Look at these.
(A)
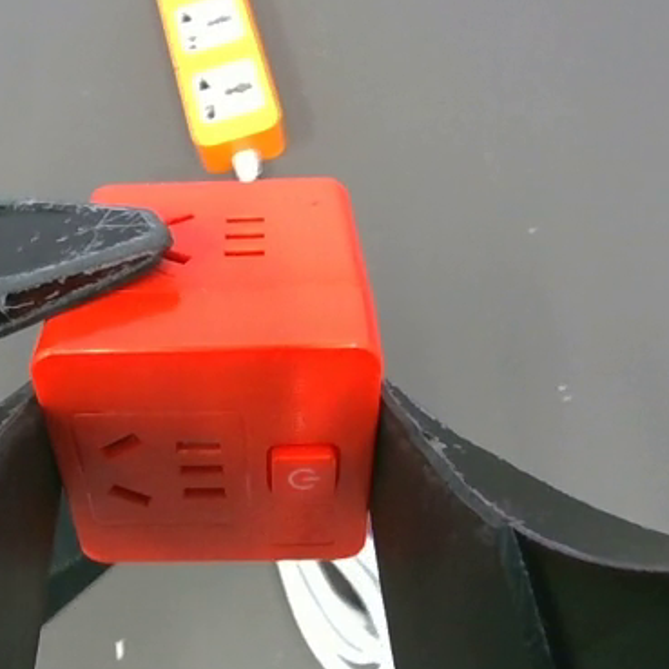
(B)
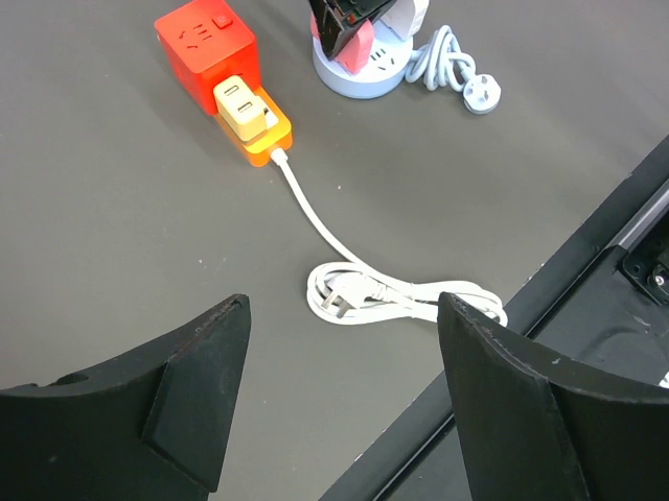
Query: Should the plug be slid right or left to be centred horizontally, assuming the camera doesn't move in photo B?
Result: Left.
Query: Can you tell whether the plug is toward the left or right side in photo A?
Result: Left.
